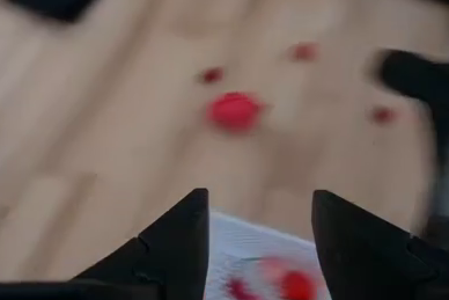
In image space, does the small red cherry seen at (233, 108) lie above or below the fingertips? The small red cherry seen at (233, 108) appears above the fingertips in the 2D image.
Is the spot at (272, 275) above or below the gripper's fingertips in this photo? The spot at (272, 275) appears below the gripper's fingertips in the photo.
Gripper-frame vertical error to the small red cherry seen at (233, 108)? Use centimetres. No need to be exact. Go 6 centimetres down.
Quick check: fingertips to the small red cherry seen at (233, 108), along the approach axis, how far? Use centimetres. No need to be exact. Around 36 centimetres forward.
